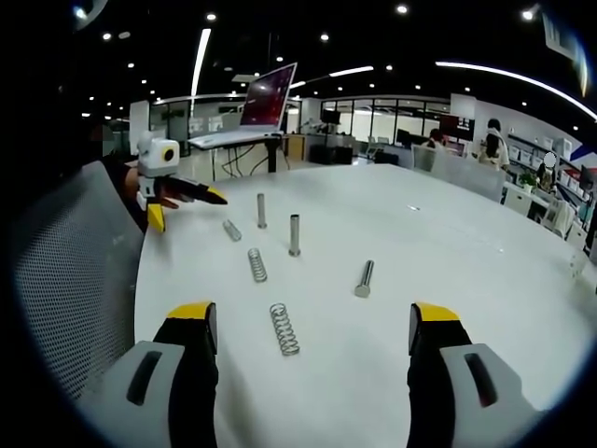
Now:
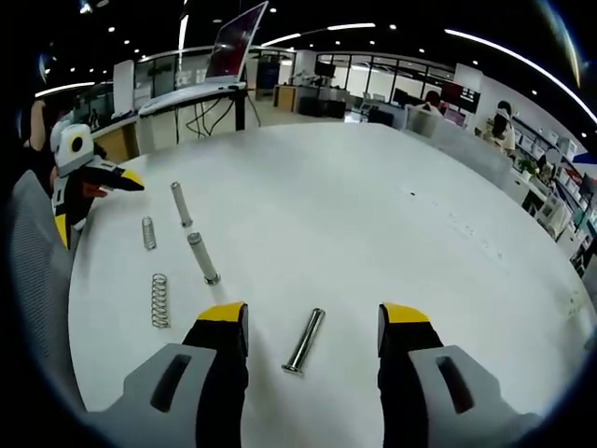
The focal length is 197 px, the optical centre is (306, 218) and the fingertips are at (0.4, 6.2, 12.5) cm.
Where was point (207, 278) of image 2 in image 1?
[291, 251]
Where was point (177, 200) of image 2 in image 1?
[259, 207]
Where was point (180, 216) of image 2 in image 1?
[258, 219]
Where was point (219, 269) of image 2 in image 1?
[297, 248]
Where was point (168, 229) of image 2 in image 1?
[246, 229]
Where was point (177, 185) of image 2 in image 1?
[262, 195]
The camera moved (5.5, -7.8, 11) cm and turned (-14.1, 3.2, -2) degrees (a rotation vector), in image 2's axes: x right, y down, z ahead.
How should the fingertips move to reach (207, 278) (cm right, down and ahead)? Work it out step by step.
In image 1: (291, 251)
Lens distortion: too large to triangulate
Estimated depth ~ 15.8 cm
Right of the camera ~ -9.0 cm
Down from the camera ~ 5.5 cm
Offset = (right, down, depth) - fingertips = (-9.0, 5.5, 15.8) - (0.4, 6.2, 12.5) = (-9.4, -0.7, 3.3) cm
Would closing now pinch that exact spot? no
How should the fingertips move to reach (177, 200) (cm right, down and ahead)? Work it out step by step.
In image 1: (259, 207)
Lens distortion: too large to triangulate
Estimated depth ~ 19.0 cm
Right of the camera ~ -14.7 cm
Down from the camera ~ -2.1 cm
Offset = (right, down, depth) - fingertips = (-14.7, -2.1, 19.0) - (0.4, 6.2, 12.5) = (-15.1, -8.3, 6.5) cm
Would closing now pinch that exact spot? no
